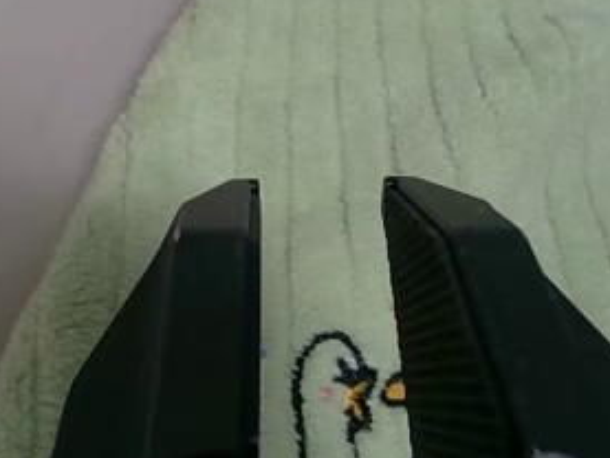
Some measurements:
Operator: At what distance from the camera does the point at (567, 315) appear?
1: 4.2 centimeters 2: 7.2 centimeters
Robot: 2
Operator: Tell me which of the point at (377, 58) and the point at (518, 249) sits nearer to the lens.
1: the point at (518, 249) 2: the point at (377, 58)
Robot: 1
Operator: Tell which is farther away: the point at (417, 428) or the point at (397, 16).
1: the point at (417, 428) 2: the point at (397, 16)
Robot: 2
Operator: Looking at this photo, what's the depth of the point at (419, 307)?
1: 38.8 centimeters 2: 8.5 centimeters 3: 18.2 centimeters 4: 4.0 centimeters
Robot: 2
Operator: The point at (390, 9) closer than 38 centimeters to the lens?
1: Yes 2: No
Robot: 1
